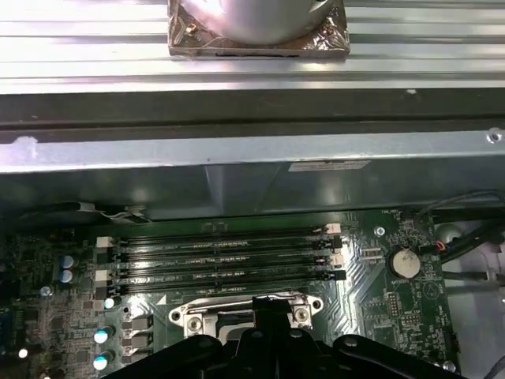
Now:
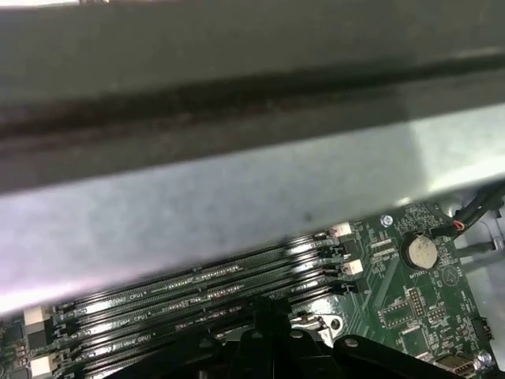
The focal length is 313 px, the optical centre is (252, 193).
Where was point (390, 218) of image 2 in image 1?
[383, 230]
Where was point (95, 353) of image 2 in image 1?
[135, 280]
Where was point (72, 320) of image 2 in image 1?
[125, 253]
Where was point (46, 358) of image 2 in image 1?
[105, 271]
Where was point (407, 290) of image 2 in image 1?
[386, 293]
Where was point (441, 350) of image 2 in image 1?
[408, 350]
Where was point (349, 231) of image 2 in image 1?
[339, 230]
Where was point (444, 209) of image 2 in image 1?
[442, 234]
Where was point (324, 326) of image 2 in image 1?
[306, 303]
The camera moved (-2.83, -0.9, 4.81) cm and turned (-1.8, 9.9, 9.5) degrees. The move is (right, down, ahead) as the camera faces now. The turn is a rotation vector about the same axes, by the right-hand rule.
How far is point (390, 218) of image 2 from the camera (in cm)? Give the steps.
In image 1: (383, 230)
Lens distortion: small
Corrected for the turn = (383, 230) rotated by (1.8, -9.9, -9.5) degrees = (326, 202)
Parallax in x = 326 - 390 = -64 px
Pixels from centre = 326 - 252 = 74 px
Depth = (focal length * move right - pixels from centre * move ahead) / parallax = (313 * (-2.83) - 74 * 4.81) / (-64) = (-885.79 - 355.94) / (-64) = -1241.73 / (-64) = 19.4 cm
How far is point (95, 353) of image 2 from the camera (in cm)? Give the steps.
In image 1: (135, 280)
Lens distortion: small
Corrected for the turn = (135, 280) rotated by (1.8, -9.9, -9.5) degrees = (87, 300)
Parallax in y = 300 - 353 = -53 px
Pixels from centre = 300 - 193 = 107 px
Depth = (focal length * move down - pixels from centre * move ahead) / parallax = (313 * (-0.9) - 107 * 4.81) / (-53) = (-281.7 - 514.67) / (-53) = -796.37 / (-53) = 15.0 cm
